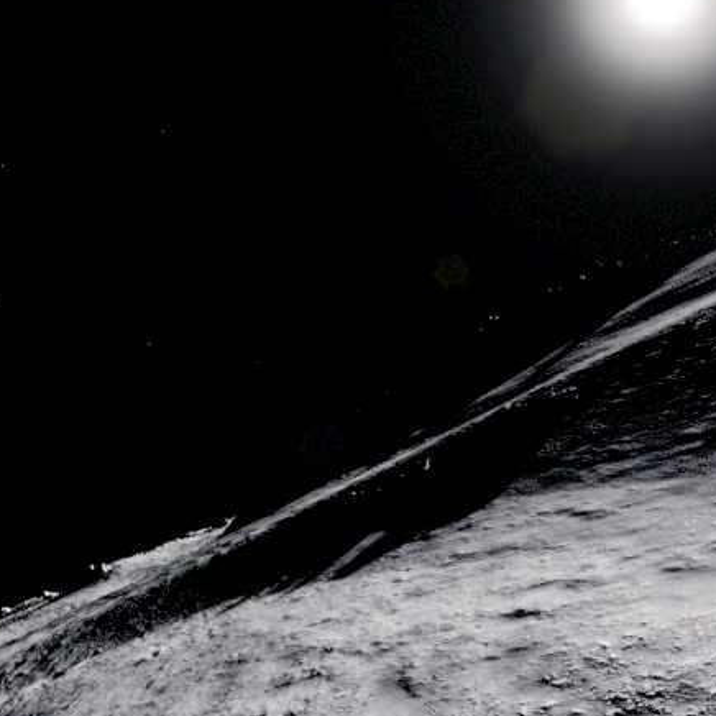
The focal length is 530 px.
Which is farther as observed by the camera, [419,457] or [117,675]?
[419,457]

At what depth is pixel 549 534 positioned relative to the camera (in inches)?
431

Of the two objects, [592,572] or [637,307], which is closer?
[592,572]

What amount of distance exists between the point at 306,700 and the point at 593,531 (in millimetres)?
5957

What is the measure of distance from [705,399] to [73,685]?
21.3 meters

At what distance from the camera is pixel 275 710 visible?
8.08 meters

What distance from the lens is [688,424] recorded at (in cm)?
1297

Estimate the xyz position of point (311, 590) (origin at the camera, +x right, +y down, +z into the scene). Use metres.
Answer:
(-1.33, 7.07, 16.29)

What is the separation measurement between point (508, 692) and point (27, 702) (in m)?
19.9

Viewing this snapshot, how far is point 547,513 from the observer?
1237 cm

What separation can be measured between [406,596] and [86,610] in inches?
1383

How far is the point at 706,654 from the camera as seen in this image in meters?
4.60

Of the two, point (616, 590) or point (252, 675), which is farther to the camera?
point (252, 675)

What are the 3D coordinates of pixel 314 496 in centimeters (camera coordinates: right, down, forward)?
(-288, 987, 3790)

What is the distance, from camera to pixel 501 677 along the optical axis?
5942mm

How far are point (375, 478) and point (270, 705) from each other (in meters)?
18.0

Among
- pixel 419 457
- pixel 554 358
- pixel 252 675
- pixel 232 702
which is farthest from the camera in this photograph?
pixel 554 358

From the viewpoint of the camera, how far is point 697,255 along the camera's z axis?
65307 mm

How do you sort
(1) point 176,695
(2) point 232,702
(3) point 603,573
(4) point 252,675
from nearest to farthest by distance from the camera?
(3) point 603,573 → (2) point 232,702 → (4) point 252,675 → (1) point 176,695

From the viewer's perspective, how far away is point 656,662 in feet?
15.9

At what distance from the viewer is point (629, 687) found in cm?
467

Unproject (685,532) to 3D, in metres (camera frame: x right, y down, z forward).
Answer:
(5.23, 2.78, 8.02)

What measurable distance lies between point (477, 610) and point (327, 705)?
8.71ft
